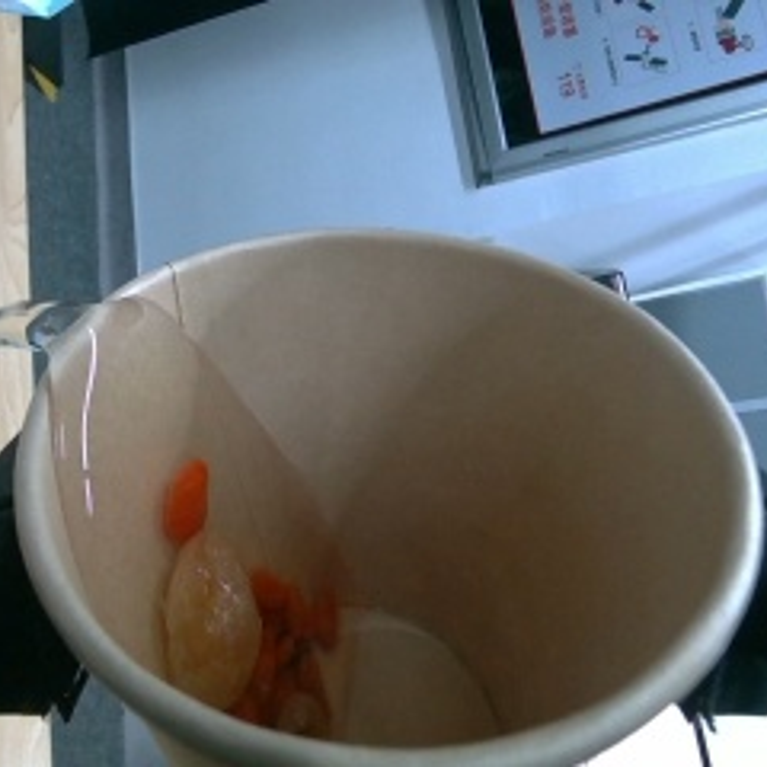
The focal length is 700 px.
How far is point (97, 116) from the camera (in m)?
1.804
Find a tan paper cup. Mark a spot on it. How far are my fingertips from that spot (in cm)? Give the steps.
Where the fingertips would meet: pixel (343, 424), depth ≈ 11.2 cm
Tan paper cup: pixel (503, 433), depth ≈ 10.7 cm
Forward = object depth - fingertip depth = 10.7 - 11.2 = -0.5 cm
Right of the fingertips ≈ 2.4 cm
Down from the fingertips ≈ 0.1 cm
Straight-line distance = √(forward² + right² + down²) = √((-0.5)² + 2.4² + 0.1²) = 2.5 cm
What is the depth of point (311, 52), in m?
1.609
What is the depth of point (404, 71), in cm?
152.3
